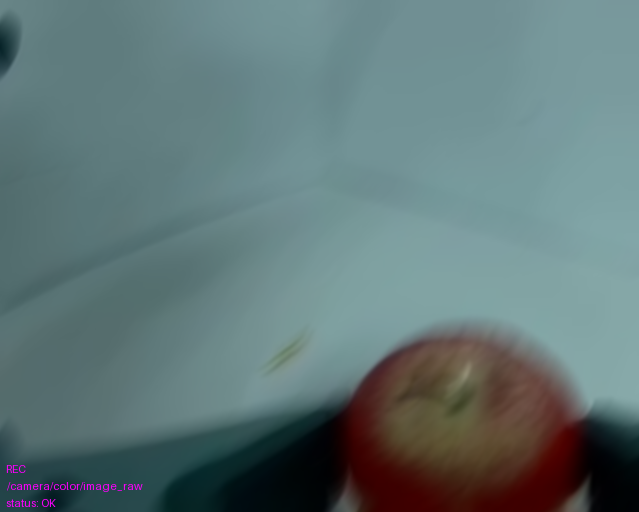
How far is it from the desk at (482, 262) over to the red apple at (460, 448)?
about 306 mm
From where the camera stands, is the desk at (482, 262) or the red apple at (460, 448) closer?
the red apple
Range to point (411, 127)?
about 461 mm
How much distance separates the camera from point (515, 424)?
about 59 mm
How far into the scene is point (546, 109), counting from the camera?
about 284 mm
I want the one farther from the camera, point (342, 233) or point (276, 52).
point (276, 52)
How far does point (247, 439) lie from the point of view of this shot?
about 67 mm
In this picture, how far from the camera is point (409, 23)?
about 398 mm
